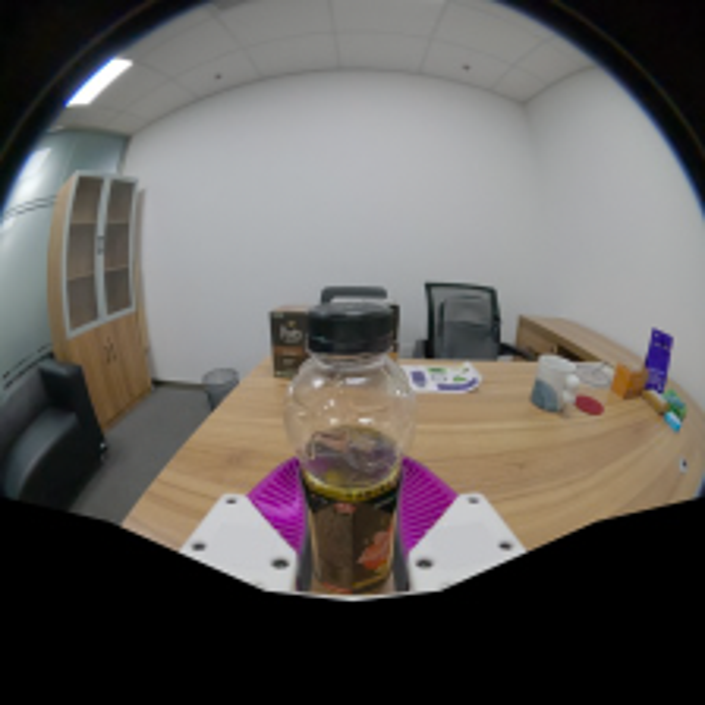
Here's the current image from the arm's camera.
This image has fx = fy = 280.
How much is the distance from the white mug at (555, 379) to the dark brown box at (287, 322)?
54.5cm
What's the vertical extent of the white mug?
9.0cm
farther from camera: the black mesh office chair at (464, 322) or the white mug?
the black mesh office chair
